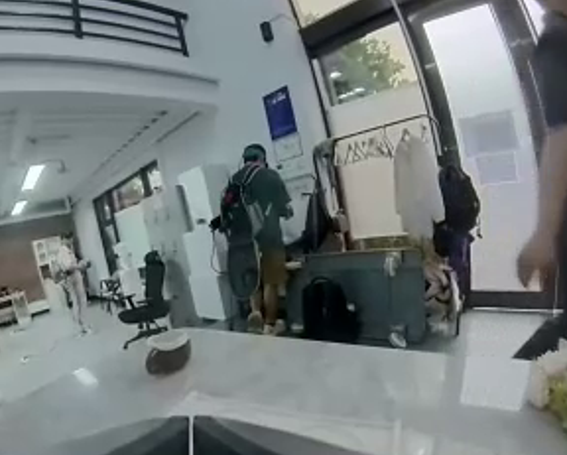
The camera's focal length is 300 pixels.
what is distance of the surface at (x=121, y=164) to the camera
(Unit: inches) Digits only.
172.7
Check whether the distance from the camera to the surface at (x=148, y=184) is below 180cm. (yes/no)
no
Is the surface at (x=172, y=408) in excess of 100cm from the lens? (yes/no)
no
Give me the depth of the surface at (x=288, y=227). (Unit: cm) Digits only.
297.3
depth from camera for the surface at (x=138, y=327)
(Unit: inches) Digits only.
143.4
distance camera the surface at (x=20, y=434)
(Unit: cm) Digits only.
29.8
